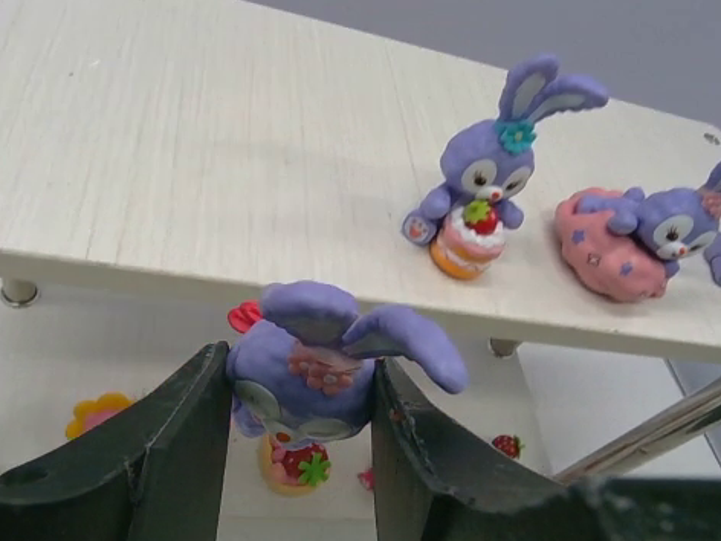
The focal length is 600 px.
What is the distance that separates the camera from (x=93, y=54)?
267mm

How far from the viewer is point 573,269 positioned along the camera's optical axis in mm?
286

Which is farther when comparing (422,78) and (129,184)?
(422,78)

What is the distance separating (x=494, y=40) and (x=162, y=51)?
0.397 metres

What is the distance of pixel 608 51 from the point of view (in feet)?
2.047

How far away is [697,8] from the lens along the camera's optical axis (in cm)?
59.8

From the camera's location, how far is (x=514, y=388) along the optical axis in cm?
60.8

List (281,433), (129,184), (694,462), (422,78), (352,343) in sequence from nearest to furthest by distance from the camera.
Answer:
(352,343)
(281,433)
(129,184)
(422,78)
(694,462)

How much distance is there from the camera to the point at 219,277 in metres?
0.214

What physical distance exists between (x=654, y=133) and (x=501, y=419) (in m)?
0.294

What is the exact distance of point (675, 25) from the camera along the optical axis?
0.610m

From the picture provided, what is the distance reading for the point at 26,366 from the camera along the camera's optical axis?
17.58 inches

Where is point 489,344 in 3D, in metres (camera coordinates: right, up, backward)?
(0.133, -0.077, -0.631)

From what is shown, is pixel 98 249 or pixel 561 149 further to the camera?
pixel 561 149

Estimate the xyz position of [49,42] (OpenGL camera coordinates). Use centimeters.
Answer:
(-13.9, 10.2, -26.1)

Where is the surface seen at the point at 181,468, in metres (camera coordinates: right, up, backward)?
(-0.029, -0.032, -0.093)

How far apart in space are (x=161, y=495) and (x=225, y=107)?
8.82 inches

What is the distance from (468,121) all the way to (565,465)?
1.490ft

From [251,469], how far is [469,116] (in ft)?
1.001

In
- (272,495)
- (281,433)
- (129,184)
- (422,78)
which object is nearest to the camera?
(281,433)

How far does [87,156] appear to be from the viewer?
0.228m

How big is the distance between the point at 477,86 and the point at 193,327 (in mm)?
309

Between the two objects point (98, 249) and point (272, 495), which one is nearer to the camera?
point (98, 249)
